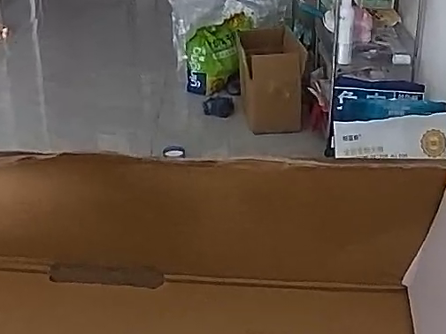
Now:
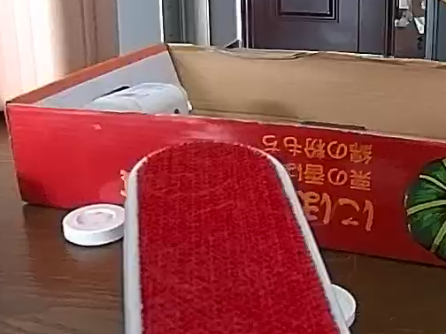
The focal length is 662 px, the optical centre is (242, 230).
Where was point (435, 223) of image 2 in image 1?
out of view
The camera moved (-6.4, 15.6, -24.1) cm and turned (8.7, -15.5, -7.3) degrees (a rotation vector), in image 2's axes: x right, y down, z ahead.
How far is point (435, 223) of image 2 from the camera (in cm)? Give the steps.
Match in image 1: out of view, so can't triangulate
Depth ≈ 33.0 cm
